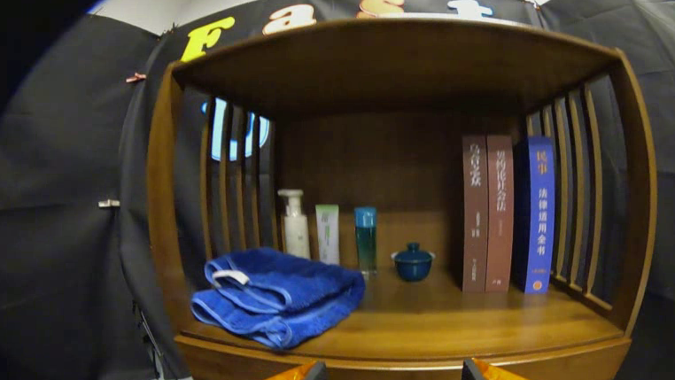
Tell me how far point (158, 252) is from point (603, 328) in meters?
0.52

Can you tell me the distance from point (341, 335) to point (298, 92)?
1.378 feet

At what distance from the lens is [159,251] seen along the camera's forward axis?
0.29 meters

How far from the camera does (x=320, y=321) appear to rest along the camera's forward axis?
287 mm

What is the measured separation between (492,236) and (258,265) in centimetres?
33.6

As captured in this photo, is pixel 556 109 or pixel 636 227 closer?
pixel 636 227

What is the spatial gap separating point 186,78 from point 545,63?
1.523 feet

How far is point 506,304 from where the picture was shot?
11.99 inches

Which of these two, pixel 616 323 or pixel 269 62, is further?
pixel 269 62

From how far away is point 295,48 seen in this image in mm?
306

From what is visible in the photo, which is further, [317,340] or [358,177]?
[358,177]

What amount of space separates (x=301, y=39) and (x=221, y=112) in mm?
234

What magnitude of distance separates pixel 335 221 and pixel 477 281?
0.27m

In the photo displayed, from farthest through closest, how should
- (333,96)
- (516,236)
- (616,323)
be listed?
(333,96)
(516,236)
(616,323)

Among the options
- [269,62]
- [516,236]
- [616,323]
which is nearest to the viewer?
[616,323]

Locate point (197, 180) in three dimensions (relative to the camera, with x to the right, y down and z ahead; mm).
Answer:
(-538, -69, 1031)

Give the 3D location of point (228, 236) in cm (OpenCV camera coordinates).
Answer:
(-17.5, 7.4, 43.3)

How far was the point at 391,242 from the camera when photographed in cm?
57.1

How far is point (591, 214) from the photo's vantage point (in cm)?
26.5

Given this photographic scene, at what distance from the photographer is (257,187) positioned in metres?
0.54

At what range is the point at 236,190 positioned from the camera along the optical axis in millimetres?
480

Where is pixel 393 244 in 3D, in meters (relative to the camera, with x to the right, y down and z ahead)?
(0.113, 0.127, 0.569)

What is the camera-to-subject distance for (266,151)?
606mm
